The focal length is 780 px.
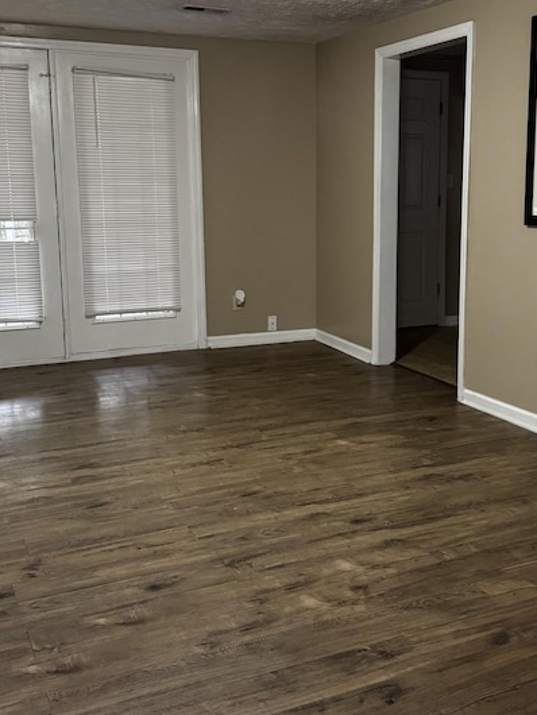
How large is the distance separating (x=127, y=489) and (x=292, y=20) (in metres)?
3.30

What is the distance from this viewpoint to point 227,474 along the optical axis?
3566 millimetres

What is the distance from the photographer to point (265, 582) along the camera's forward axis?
8.65ft

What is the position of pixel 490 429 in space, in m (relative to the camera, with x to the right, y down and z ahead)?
(1.18, 0.38, 4.11)

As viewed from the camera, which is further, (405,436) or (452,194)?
(452,194)

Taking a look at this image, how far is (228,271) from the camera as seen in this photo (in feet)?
19.8

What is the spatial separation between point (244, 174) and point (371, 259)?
1.25m

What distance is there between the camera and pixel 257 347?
20.2 feet

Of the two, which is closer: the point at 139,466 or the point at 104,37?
the point at 139,466

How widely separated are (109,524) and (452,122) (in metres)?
4.86

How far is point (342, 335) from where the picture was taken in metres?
6.00

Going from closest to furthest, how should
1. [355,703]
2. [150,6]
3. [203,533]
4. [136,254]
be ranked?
1. [355,703]
2. [203,533]
3. [150,6]
4. [136,254]

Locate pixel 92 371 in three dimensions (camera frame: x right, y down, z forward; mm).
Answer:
(-1215, 91, 5452)

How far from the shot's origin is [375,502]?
3236 millimetres

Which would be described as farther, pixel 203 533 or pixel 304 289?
pixel 304 289

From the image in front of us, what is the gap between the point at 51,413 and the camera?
4520 mm

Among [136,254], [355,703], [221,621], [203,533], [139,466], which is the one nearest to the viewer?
[355,703]

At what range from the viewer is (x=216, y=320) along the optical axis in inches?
240

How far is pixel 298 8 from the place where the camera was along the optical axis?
463cm

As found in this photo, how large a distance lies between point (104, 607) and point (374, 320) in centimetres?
342

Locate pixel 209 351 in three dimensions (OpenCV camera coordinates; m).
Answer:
(-0.45, -0.05, 6.03)

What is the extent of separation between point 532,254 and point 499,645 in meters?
2.31

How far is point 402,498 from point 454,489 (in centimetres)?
25
